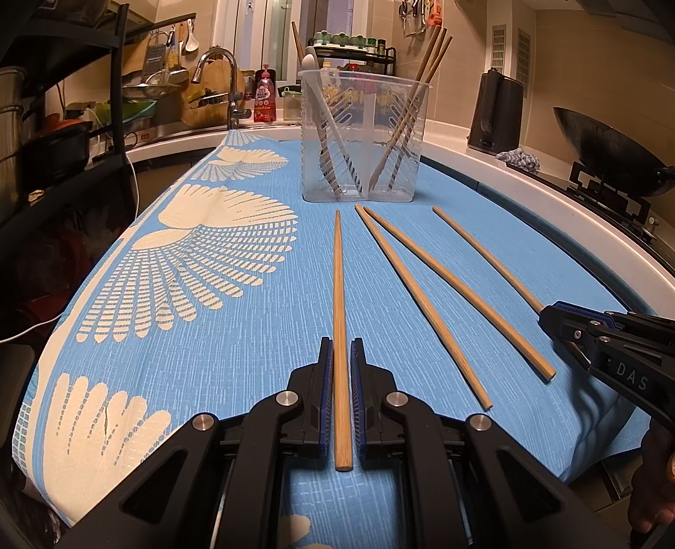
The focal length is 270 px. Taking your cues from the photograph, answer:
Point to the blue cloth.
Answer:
(263, 327)

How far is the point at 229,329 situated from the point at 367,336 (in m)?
0.075

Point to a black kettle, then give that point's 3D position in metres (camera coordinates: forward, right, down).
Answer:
(496, 111), at (0.517, 0.409, -0.425)

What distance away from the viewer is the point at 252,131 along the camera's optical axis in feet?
2.116

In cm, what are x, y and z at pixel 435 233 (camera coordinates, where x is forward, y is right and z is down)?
(25.1, 9.6, -4.0)

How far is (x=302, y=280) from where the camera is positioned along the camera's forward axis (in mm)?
179

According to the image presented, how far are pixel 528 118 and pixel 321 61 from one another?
921 mm

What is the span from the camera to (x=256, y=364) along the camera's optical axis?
4.74 inches

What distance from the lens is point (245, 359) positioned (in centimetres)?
12.2

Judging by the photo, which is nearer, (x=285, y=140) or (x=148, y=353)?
(x=148, y=353)

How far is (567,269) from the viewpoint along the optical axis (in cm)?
21.9

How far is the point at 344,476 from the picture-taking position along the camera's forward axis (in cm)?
7.8

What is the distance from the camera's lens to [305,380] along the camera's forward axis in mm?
91

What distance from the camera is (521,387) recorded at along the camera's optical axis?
107mm

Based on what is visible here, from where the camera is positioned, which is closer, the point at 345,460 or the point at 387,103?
the point at 345,460

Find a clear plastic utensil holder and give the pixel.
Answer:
(364, 137)

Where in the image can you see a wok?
(606, 151)

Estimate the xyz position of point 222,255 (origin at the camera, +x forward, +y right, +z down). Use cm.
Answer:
(19.7, -8.9, -1.5)

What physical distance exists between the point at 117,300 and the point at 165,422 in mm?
99

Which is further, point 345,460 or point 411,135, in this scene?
point 411,135

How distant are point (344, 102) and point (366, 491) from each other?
0.315 meters
